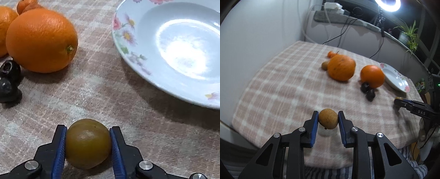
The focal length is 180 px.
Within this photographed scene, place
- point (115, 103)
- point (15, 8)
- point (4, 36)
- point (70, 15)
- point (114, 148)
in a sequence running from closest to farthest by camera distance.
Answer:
point (114, 148)
point (115, 103)
point (4, 36)
point (70, 15)
point (15, 8)

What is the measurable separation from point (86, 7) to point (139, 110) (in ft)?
0.60

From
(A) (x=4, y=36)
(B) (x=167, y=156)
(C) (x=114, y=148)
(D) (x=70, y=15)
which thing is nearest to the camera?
(C) (x=114, y=148)

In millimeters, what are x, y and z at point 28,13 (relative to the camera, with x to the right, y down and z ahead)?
(-76, -73, 148)

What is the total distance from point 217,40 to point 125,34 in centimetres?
10.9

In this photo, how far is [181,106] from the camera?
141 mm

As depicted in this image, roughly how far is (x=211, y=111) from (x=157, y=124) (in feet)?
0.16

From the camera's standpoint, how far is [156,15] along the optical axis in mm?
192

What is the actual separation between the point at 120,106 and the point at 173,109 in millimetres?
44

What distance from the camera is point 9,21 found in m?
0.18

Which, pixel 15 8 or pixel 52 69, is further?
pixel 15 8

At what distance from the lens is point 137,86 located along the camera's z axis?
158 mm

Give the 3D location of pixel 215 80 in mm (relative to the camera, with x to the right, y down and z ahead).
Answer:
(96, -7, 143)

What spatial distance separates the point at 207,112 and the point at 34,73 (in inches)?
6.81

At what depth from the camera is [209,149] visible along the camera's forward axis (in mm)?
117

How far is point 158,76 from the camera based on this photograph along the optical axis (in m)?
0.13

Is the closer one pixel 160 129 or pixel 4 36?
pixel 160 129

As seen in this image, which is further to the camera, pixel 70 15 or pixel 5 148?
pixel 70 15

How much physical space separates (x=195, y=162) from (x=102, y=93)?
0.10m

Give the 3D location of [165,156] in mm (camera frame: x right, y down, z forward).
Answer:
(41, 48, 120)

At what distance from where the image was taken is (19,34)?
0.467 ft

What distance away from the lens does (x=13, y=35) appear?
145 mm

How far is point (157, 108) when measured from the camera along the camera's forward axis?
143 mm
